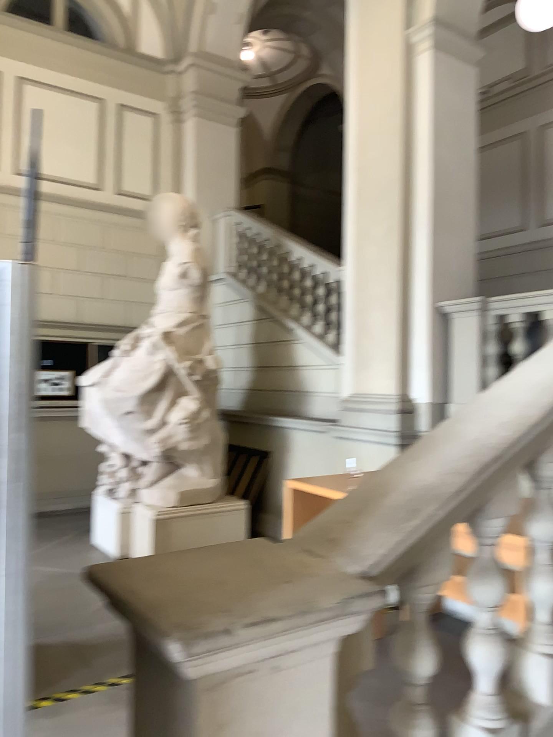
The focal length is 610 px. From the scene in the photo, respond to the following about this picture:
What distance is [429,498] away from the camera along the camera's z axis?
1416 mm

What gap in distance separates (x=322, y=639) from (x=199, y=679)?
239 millimetres

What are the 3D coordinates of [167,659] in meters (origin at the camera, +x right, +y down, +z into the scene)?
(-0.17, 0.47, 0.97)

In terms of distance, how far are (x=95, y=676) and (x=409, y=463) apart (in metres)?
2.71

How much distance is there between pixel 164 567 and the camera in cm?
125

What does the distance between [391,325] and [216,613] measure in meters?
4.15

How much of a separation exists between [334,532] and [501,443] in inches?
18.8

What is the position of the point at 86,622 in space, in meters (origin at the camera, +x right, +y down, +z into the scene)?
(-1.22, 1.70, 3.98)

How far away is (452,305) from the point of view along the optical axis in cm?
482

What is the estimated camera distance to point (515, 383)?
1844mm

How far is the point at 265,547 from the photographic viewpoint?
1389 millimetres

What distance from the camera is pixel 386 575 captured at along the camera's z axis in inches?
53.5

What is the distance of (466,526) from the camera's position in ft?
5.11

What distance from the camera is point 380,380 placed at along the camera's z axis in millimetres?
4945

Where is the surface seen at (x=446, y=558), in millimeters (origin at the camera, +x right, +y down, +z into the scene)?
(409, 474, 1470)

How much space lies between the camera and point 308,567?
1255 millimetres
